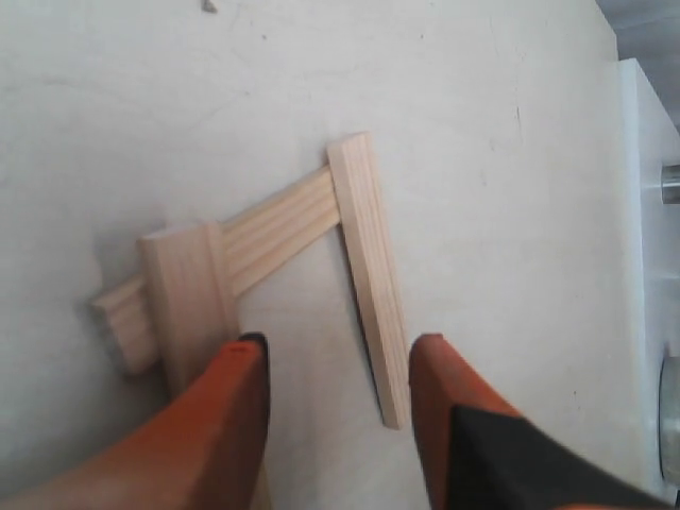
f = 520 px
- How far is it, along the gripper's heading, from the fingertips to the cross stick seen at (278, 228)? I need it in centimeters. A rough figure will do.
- 5 cm ahead.
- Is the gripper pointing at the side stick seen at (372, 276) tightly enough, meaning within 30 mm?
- Yes
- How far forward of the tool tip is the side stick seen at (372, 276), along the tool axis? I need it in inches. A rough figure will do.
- It's 3 in.
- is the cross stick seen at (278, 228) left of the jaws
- Yes
